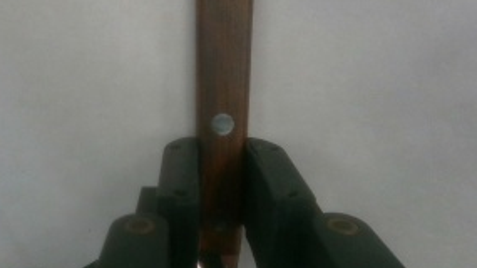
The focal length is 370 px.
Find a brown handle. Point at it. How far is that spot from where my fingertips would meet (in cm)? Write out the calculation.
Where the fingertips would meet: pixel (217, 163), depth ≈ 11.2 cm
Brown handle: pixel (216, 62), depth ≈ 8.4 cm
Forward = object depth - fingertip depth = 8.4 - 11.2 = -2.8 cm
Right of the fingertips ≈ -0.2 cm
Down from the fingertips ≈ -2.5 cm
Total distance = √(forward² + right² + down²) = √((-2.8)² + (-0.2)² + (-2.5)²) = 3.8 cm
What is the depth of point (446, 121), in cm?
10.8
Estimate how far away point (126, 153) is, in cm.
11.0
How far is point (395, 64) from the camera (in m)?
0.107
